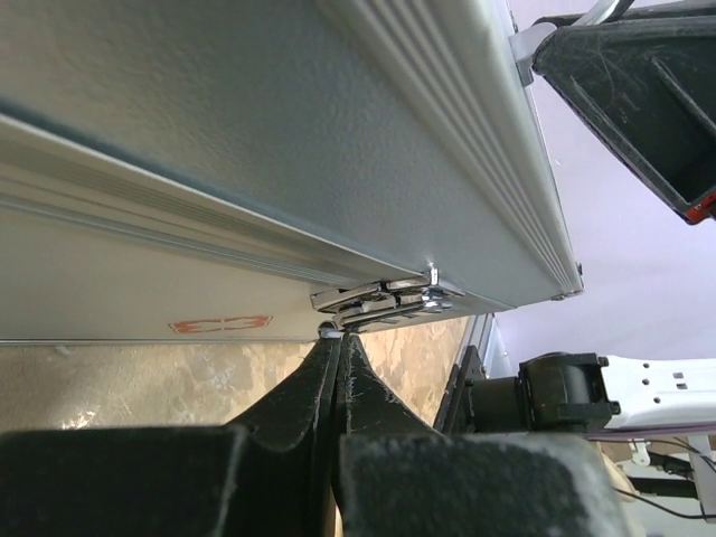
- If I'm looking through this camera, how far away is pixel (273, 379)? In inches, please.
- ~9.5 inches
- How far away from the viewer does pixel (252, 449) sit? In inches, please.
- ~1.5 inches
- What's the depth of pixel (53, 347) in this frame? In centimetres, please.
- ~14.6 centimetres
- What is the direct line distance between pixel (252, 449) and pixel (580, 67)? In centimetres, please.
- ~15.9 centimetres
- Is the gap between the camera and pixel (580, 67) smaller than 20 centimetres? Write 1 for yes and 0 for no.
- 1
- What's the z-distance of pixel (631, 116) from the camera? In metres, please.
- ~0.150 metres
